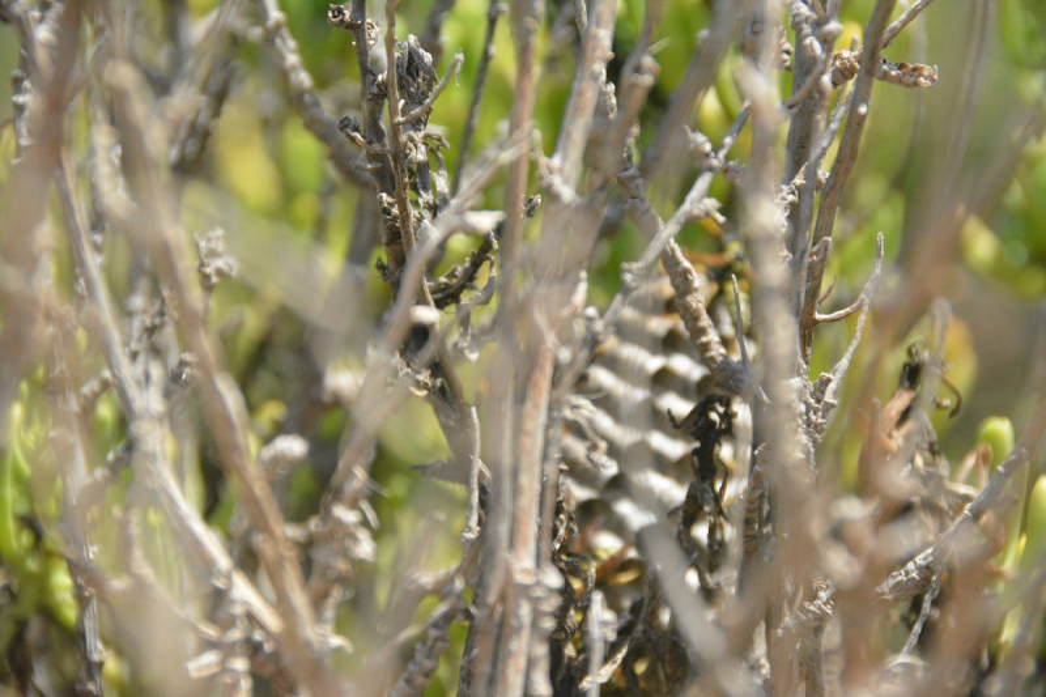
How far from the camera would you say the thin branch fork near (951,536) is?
Its depth is about 8.1in.
